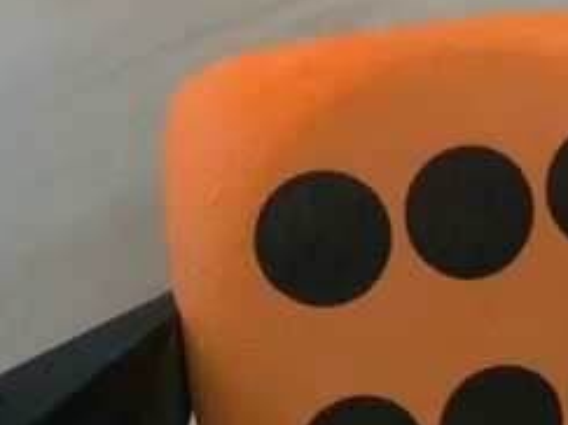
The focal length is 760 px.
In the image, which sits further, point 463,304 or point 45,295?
point 45,295

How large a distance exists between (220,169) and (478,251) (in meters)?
0.034

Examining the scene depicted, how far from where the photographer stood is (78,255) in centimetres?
21.9

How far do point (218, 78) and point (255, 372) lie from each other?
0.125 ft

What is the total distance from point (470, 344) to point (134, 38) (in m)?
0.147

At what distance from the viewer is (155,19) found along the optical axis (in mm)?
211

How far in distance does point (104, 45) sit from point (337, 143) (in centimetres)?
13.6

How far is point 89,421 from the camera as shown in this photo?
79 millimetres

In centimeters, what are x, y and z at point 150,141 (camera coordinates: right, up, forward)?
(-3.6, 2.0, 21.5)

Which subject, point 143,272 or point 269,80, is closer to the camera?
point 269,80

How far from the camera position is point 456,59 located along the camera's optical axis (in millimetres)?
94

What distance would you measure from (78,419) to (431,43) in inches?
2.32

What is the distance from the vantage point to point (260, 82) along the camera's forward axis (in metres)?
0.097

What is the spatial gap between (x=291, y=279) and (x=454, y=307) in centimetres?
2.1

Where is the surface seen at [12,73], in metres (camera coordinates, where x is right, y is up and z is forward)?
(-0.072, 0.038, 0.215)

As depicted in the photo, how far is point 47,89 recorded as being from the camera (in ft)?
0.705

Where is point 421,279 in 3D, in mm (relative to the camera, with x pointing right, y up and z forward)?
(18, -8, 96)

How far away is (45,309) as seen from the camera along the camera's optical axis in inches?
8.72

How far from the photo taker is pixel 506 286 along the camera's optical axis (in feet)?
0.315

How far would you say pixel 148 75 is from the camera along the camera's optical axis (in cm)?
21.3

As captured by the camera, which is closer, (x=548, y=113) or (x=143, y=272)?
(x=548, y=113)
